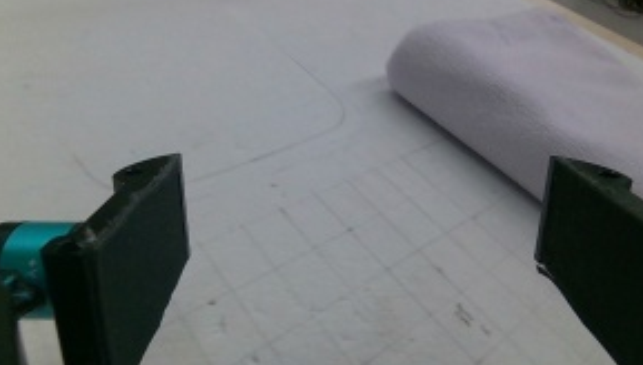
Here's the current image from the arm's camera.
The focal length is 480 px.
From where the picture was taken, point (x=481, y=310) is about 193 mm away.
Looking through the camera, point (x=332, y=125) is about 263 mm away.
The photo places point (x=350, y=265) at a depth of 196 mm.
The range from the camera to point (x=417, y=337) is 179 mm.
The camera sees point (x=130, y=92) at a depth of 248 mm.
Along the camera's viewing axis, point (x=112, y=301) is 68 mm out.
